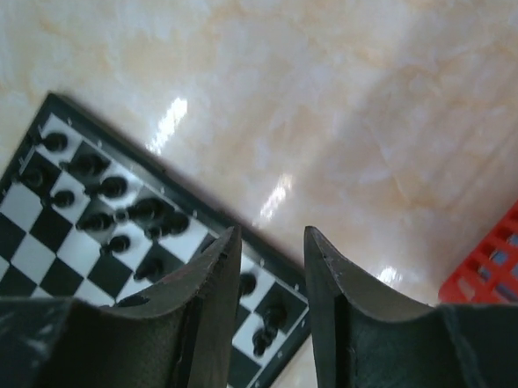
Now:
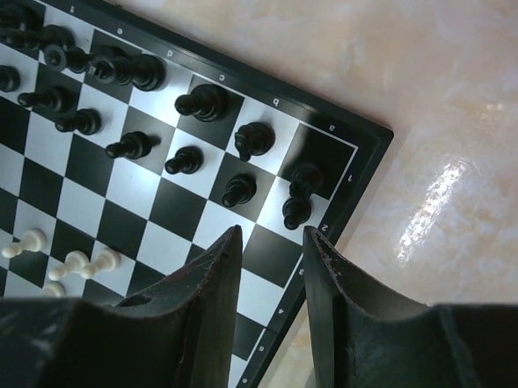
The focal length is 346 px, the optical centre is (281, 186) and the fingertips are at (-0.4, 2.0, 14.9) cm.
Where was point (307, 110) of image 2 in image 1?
[281, 271]
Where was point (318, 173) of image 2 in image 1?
[282, 317]
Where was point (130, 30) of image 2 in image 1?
[170, 192]
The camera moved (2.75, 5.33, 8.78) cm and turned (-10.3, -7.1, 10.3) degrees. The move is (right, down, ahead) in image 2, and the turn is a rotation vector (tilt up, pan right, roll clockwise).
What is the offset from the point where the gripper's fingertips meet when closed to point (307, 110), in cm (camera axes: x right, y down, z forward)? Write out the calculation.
In image 1: (281, 271)
Lens distortion: small
With the camera's turn undone = (281, 271) rotated by (10.3, 7.1, -10.3) degrees = (333, 203)
Parallax in y = 203 - 110 = 93 px
Pixels from centre = 203 - 186 = 17 px
Depth = (focal length * move down - pixels from centre * move ahead) / parallax = (346 * 5.33 - 17 * 8.78) / 93 = (1844.18 - 149.26) / 93 = 1694.92 / 93 = 18.2 cm
Right of the camera = (x - centre x) * depth / focal length = (307 - 281) * 18.2 / 346 = 1.4 cm
Down from the camera = (y - centre y) * depth / focal length = (110 - 186) * 18.2 / 346 = -4.0 cm
Offset = (right, down, depth) - fingertips = (1.4, -4.0, 18.2) - (-0.4, 2.0, 14.9) = (1.8, -6.0, 3.3) cm
Between the fingers? no
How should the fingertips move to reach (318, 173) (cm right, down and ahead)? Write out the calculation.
In image 1: (282, 317)
Lens distortion: small
With the camera's turn undone = (282, 317) rotated by (10.3, 7.1, -10.3) degrees = (341, 245)
Parallax in y = 245 - 173 = 72 px
Pixels from centre = 245 - 186 = 59 px
Depth = (focal length * move down - pixels from centre * move ahead) / parallax = (346 * 5.33 - 59 * 8.78) / 72 = (1844.18 - 518.02) / 72 = 1326.16 / 72 = 18.4 cm
Right of the camera = (x - centre x) * depth / focal length = (318 - 281) * 18.4 / 346 = 2.0 cm
Down from the camera = (y - centre y) * depth / focal length = (173 - 186) * 18.4 / 346 = -0.7 cm
Offset = (right, down, depth) - fingertips = (2.0, -0.7, 18.4) - (-0.4, 2.0, 14.9) = (2.4, -2.7, 3.5) cm
Between the fingers? no
